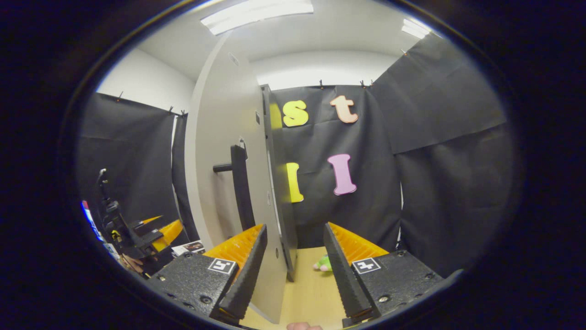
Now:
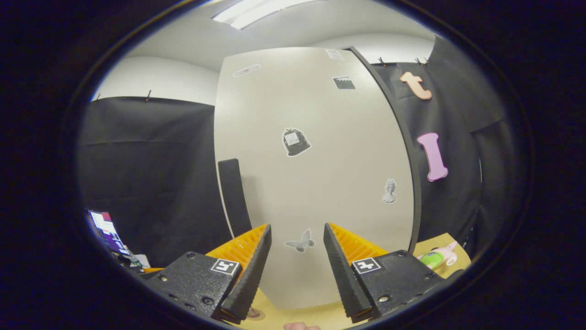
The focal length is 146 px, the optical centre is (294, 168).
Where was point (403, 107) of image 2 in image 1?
[322, 130]
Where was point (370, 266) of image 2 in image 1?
on the gripper
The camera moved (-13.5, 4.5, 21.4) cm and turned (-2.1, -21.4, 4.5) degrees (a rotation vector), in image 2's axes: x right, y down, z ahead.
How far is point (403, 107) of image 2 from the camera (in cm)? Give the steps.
Same point in image 1: (322, 130)
Lens distortion: too large to triangulate
Estimated depth ~ 61.9 cm
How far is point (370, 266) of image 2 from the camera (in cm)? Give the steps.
Same point in image 1: it moves with the camera, so can't triangulate
Estimated depth ~ 5.9 cm
